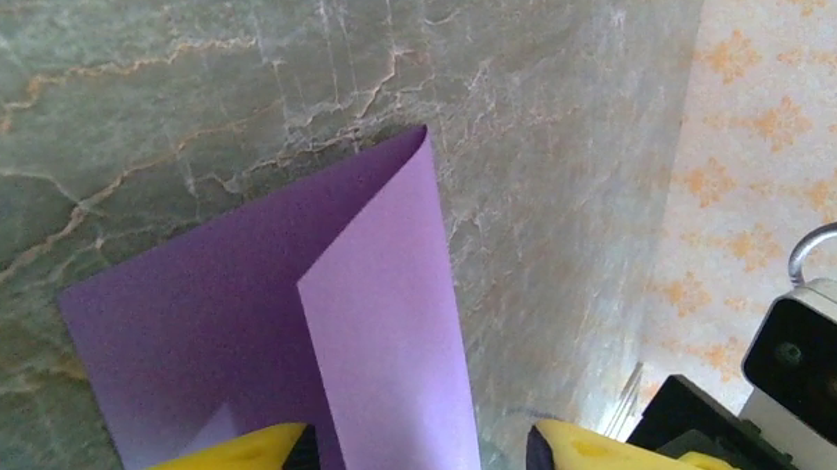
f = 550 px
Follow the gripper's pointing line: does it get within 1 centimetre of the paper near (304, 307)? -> no
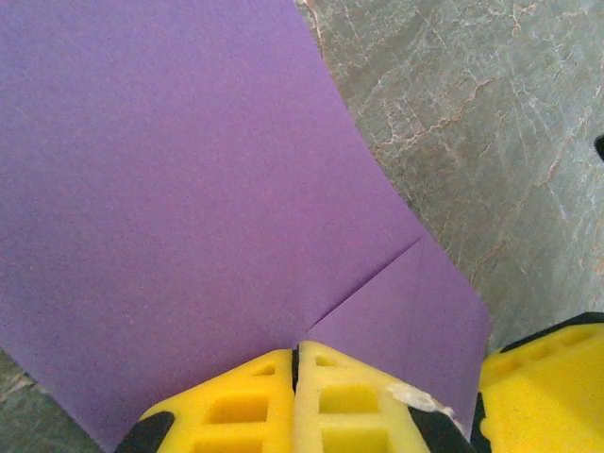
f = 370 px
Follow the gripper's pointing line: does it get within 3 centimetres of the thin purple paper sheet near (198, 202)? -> no
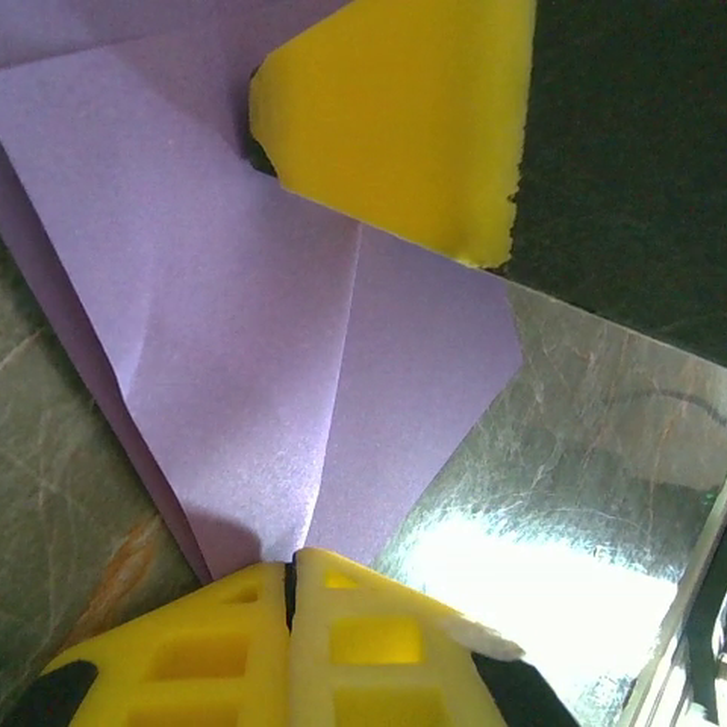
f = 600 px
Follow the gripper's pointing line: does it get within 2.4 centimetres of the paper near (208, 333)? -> no
